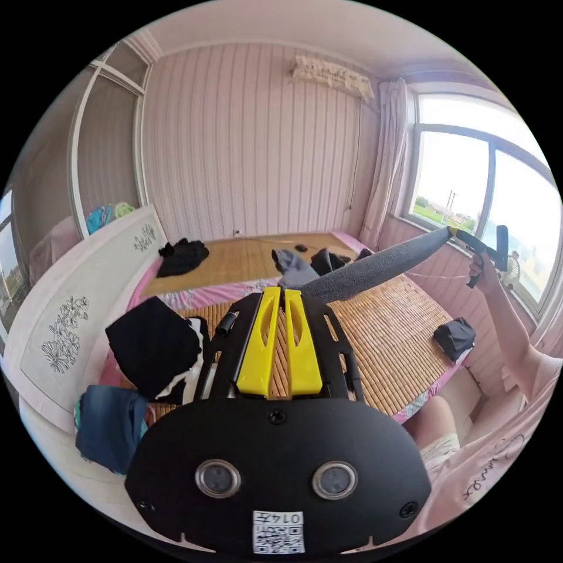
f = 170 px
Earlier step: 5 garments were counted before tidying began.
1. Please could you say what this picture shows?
The picture shows a black and yellow gripper in front of a bed with clothes scattered on it, in a pink-walled room.
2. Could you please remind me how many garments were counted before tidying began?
5 garments were counted before tidying began.
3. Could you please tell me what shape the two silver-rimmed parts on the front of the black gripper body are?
The two silver-rimmed parts are round.
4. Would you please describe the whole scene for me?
This is a fisheye view of a room with pink striped walls, where several dark pieces of clothing lie on a bed covered with a woven mat. A black and yellow gripper is in the foreground, and a person on the right is holding a tool with a long grey part. Daylight comes in through a window on the right.
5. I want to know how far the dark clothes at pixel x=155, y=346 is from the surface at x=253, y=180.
~6.0 feet
